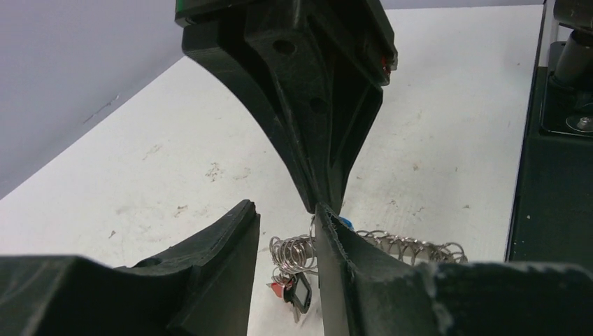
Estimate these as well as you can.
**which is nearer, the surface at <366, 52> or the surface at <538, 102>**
The surface at <366, 52>

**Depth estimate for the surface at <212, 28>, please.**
Approximately 11.1cm

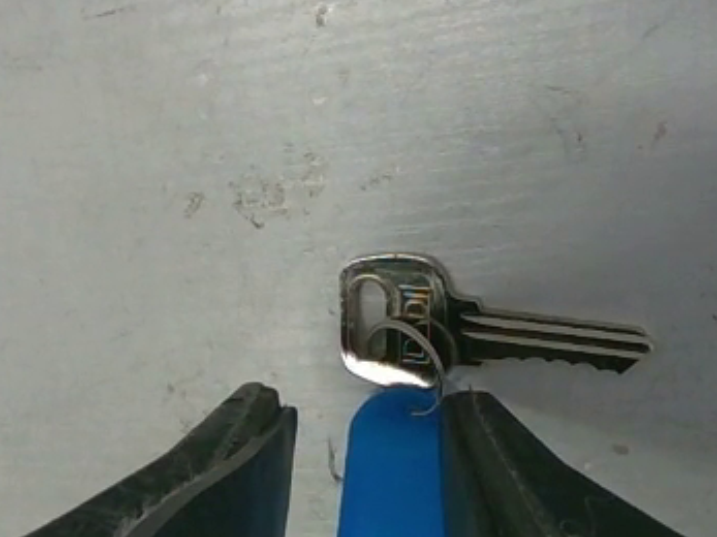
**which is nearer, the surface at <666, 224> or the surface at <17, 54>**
The surface at <666, 224>

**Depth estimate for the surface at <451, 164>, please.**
Approximately 14.6cm

